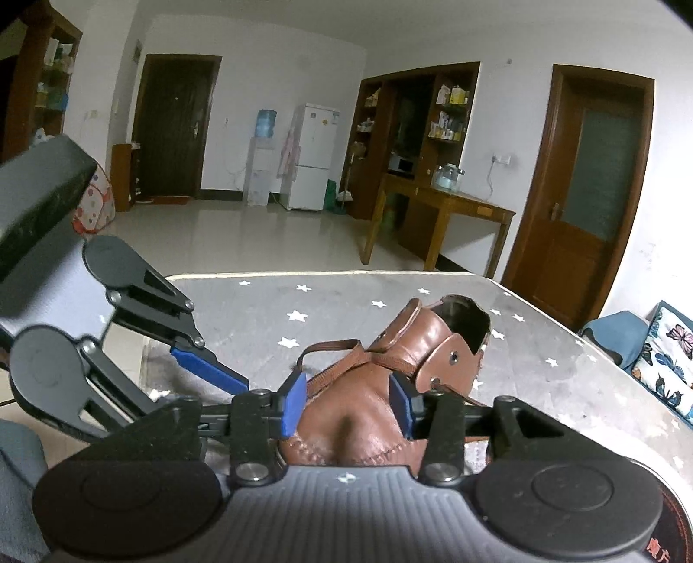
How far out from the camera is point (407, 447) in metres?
0.218

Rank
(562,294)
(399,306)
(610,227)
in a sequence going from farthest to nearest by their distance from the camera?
(562,294)
(610,227)
(399,306)

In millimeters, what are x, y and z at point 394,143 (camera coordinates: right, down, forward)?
(668, -2146, 4046)

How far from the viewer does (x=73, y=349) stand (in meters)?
0.112

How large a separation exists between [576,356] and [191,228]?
3182mm

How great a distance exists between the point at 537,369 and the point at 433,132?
3221mm

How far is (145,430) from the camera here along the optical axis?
0.065 meters

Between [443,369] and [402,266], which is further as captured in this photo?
[402,266]

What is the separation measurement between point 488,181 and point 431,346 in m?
2.612

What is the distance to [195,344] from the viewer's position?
195 mm

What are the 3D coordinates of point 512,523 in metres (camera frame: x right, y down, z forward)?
(0.028, 0.037, 0.039)

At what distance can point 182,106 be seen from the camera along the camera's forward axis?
10.535 feet

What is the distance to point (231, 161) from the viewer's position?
3843mm

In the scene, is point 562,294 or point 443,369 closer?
point 443,369

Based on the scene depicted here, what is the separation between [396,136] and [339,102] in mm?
954

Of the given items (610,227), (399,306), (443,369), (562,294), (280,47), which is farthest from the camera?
(280,47)

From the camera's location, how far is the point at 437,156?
10.174 ft

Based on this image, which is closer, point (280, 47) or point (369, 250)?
point (369, 250)

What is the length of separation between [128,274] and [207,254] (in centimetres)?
241.2

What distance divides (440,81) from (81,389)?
366.4cm

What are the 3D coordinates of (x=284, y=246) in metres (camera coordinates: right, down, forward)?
(-0.546, -0.471, 2.805)

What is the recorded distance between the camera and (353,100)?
3994 mm

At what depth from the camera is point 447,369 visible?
0.258 metres
